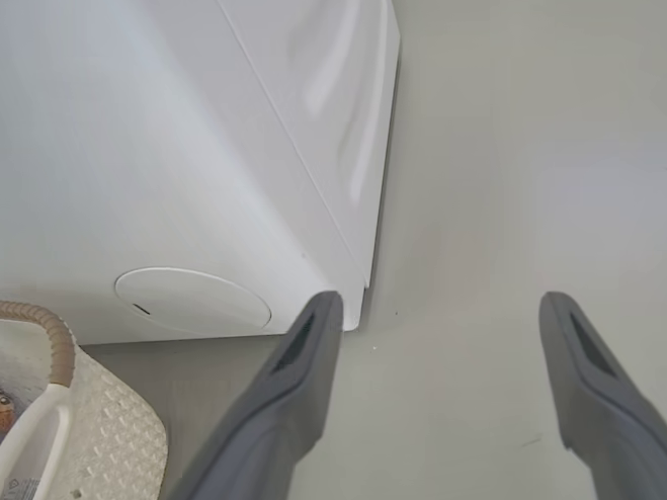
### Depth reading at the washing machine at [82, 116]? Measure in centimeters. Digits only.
23.6

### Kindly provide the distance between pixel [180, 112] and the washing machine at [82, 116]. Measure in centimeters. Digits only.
4.6

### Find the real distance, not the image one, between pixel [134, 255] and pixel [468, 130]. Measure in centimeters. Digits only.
33.4

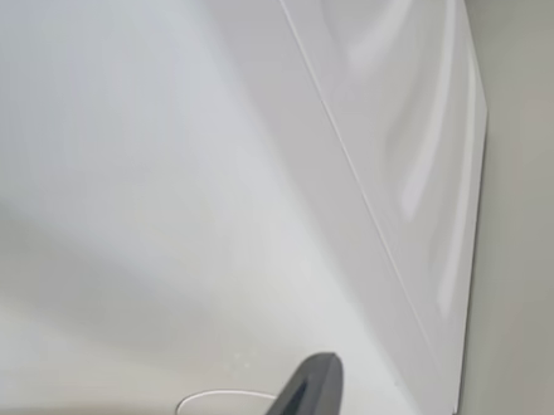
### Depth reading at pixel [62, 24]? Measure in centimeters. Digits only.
21.2

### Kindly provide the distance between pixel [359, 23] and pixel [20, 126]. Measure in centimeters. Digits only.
15.5

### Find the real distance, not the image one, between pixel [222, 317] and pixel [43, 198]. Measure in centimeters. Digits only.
9.0

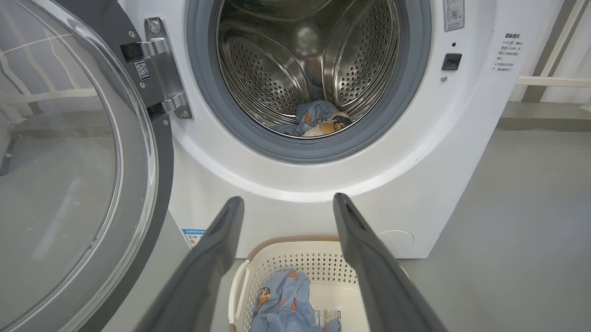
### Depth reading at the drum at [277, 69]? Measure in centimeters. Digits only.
64.0

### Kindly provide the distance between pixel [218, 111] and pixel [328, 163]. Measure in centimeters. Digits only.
20.9

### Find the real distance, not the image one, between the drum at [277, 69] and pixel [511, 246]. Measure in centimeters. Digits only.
79.1

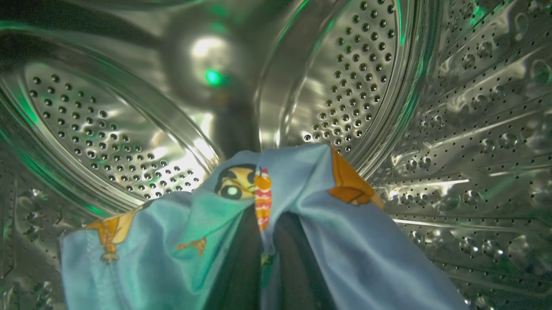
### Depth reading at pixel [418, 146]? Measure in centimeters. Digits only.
25.9

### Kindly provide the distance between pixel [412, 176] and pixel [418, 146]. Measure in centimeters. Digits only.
3.9

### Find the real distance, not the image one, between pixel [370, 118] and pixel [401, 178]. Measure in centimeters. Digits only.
9.1

